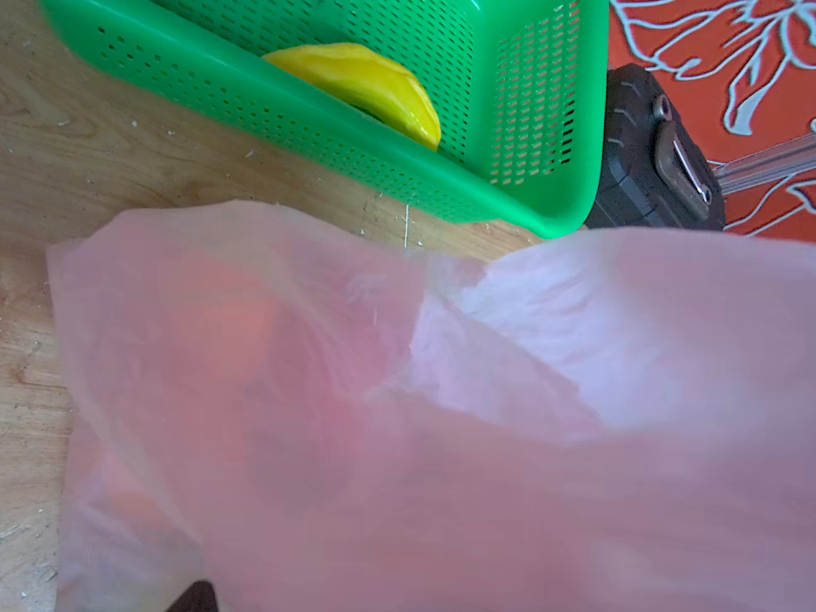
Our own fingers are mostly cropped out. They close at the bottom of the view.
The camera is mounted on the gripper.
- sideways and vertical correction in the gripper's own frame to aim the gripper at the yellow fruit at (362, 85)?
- 0.3 centimetres left, 11.5 centimetres up
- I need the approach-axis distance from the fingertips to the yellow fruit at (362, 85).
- 26.3 centimetres
